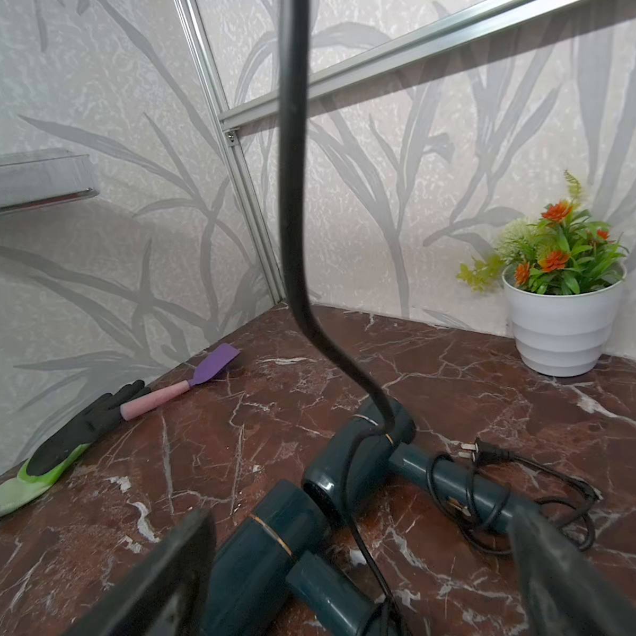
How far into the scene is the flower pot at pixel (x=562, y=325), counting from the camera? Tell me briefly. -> The flower pot at pixel (x=562, y=325) sits about 40.3 cm away.
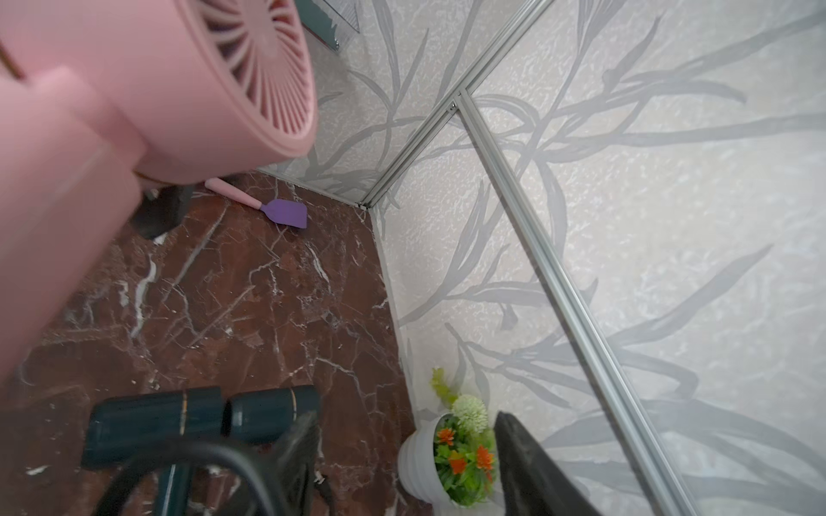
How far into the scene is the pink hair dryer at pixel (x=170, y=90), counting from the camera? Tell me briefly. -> The pink hair dryer at pixel (x=170, y=90) sits about 6.0 cm away.
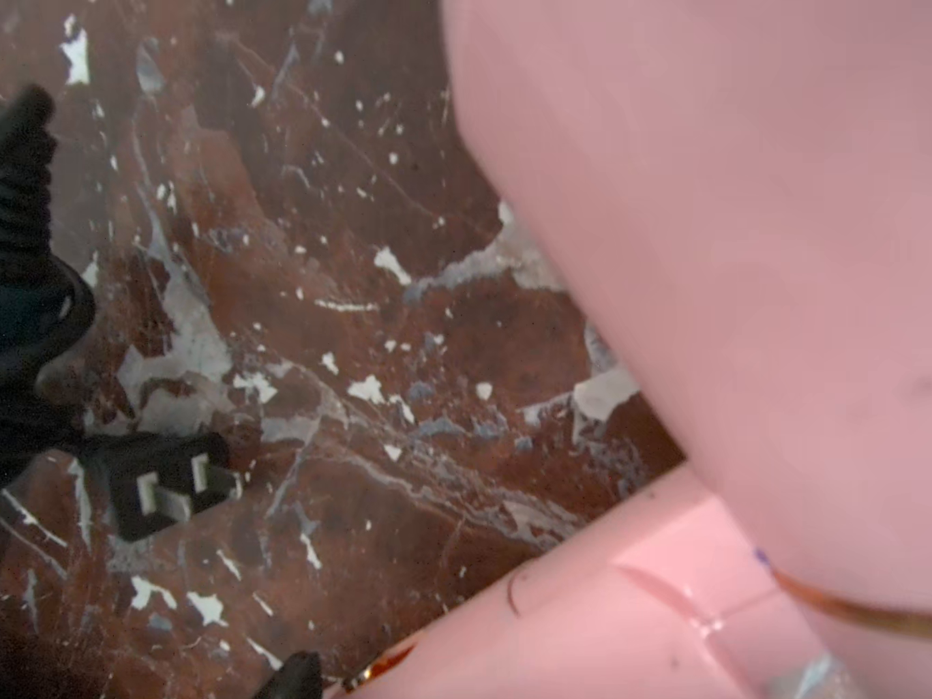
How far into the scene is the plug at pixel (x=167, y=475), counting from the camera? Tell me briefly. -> The plug at pixel (x=167, y=475) sits about 11.1 cm away.
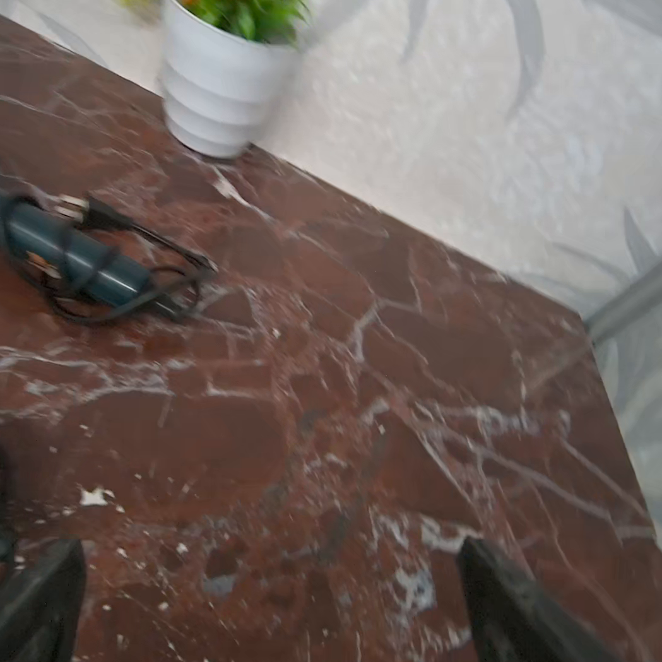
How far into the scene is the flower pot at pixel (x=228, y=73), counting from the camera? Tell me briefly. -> The flower pot at pixel (x=228, y=73) sits about 37.2 cm away.
